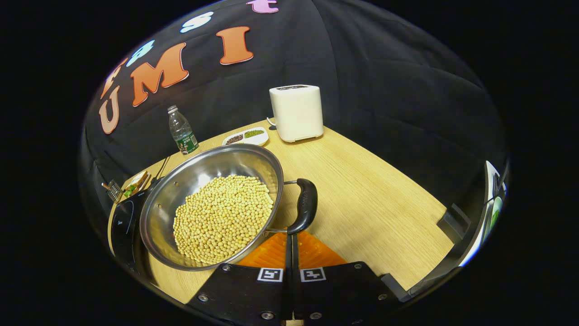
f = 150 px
Camera distance of the white toaster @ (296, 112) (centimetres)? Answer: 33.2
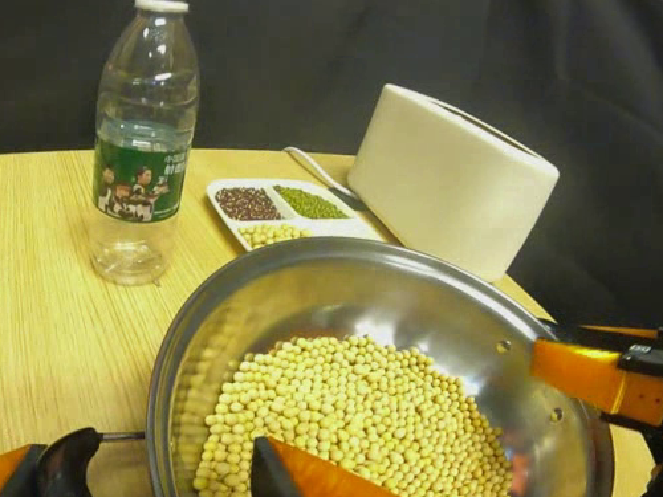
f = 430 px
Camera distance of the pot @ (381, 420) (centimetres)? Answer: 24.3
